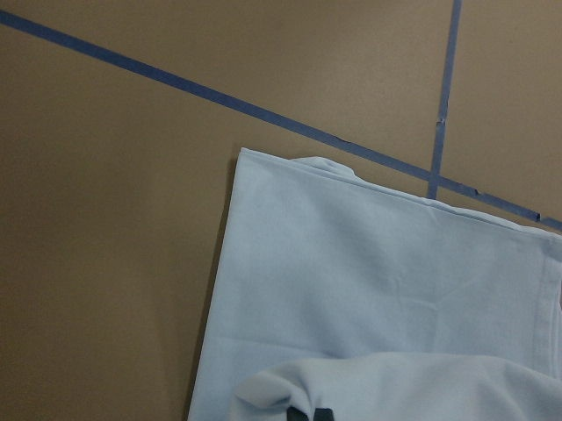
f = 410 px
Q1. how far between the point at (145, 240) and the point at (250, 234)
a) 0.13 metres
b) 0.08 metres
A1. b)

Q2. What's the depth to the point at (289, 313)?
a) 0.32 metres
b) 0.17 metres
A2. a)

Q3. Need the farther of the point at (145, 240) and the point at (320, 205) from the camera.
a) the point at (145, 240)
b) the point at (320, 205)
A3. b)

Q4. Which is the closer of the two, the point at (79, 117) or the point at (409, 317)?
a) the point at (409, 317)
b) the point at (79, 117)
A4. b)

